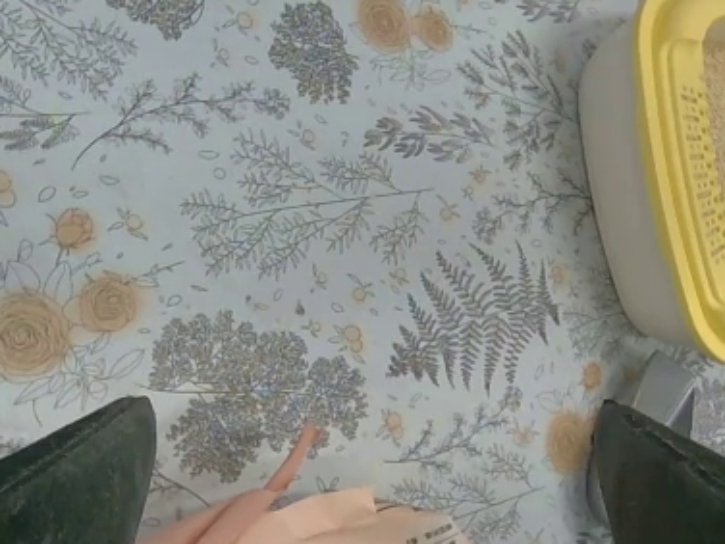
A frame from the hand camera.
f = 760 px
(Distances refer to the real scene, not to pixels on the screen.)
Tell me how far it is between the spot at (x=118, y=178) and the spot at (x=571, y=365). Around 338mm
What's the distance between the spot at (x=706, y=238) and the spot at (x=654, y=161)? Around 63mm
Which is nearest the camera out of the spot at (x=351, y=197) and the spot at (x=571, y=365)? The spot at (x=351, y=197)
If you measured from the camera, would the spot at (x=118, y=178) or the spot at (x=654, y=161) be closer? The spot at (x=118, y=178)
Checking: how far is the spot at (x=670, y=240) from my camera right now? Around 492mm
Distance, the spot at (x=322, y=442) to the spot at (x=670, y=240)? Around 261mm
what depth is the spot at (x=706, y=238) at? Around 497mm
